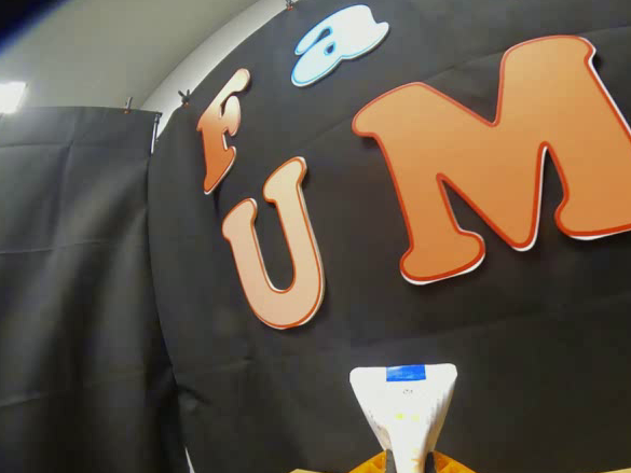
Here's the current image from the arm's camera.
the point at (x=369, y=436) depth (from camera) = 47.6cm
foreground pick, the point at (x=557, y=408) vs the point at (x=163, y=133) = the point at (x=557, y=408)
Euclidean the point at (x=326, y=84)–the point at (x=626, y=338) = 63.1cm
